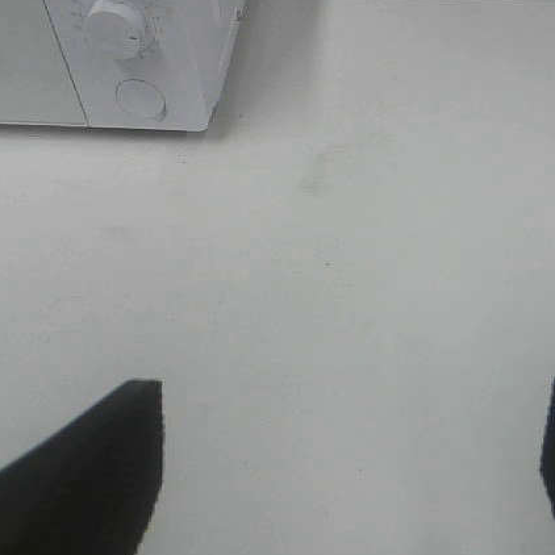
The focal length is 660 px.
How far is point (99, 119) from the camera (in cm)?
50.4
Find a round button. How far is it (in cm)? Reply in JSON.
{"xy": [140, 99], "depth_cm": 48.7}
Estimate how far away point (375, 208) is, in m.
0.481
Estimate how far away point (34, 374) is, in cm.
38.2
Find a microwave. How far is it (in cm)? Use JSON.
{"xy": [122, 46], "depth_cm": 43.5}
